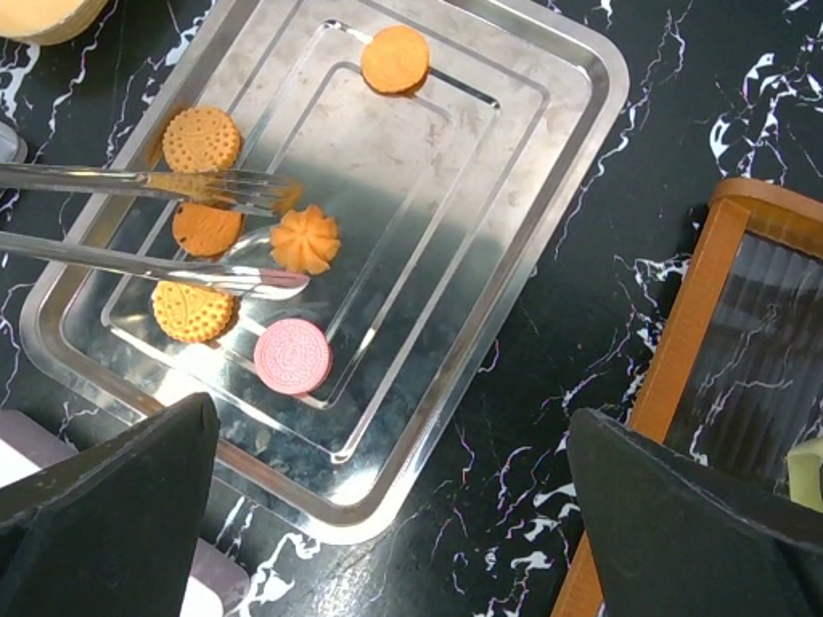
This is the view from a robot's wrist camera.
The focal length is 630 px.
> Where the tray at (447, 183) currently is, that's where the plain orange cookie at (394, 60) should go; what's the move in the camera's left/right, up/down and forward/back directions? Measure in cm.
3.3 to the right; 7.9 down; 0.5 back
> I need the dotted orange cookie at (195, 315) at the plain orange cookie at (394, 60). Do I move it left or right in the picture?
right
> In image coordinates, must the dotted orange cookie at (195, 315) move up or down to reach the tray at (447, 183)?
up
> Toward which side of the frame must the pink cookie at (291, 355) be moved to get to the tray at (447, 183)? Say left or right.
right
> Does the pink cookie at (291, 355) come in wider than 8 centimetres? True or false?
False
